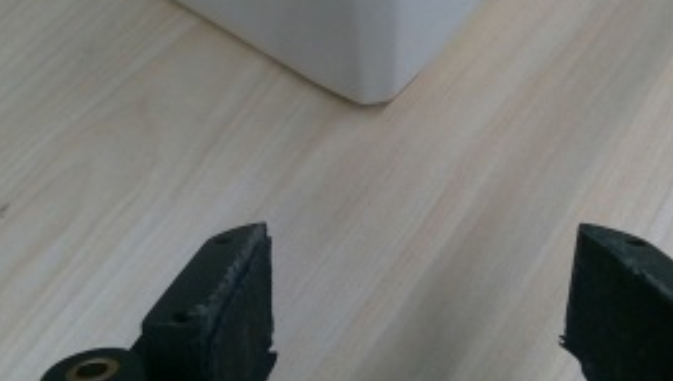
depth of point [547, 46]:
20.0 cm
point [143, 39] camera depth:
21.7 cm
closest between point [290, 11] and point [199, 148]:
point [290, 11]
